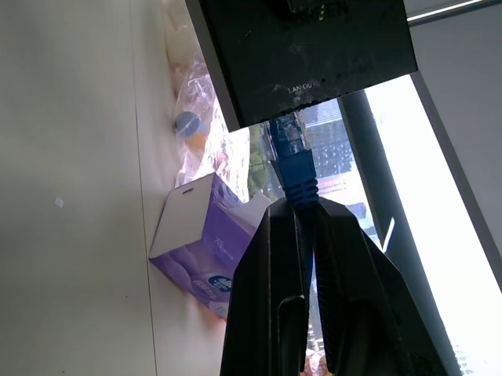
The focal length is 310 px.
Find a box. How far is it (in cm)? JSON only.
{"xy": [199, 246], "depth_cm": 23.0}
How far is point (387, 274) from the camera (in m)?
0.064
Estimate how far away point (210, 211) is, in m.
0.243
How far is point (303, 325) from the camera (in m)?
0.064
